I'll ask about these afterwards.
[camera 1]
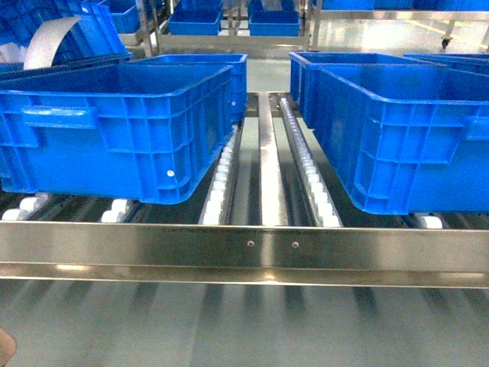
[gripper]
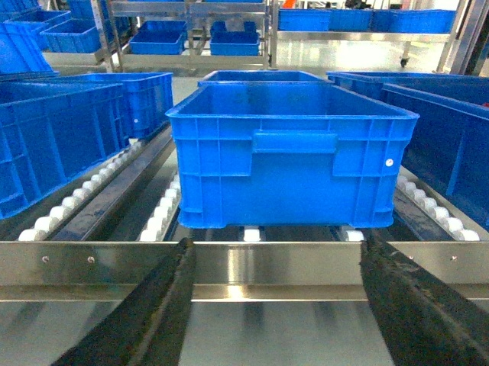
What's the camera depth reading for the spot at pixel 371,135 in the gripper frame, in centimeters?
It's about 38.8 cm away.

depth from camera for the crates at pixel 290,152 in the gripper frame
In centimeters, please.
37.9 cm from the camera.

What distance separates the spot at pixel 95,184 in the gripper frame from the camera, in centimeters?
The spot at pixel 95,184 in the gripper frame sits about 61.2 cm away.

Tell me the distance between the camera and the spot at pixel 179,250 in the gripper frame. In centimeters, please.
9.3 cm, roughly.

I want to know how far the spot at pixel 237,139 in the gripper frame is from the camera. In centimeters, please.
The camera is 37.9 cm from the spot at pixel 237,139 in the gripper frame.

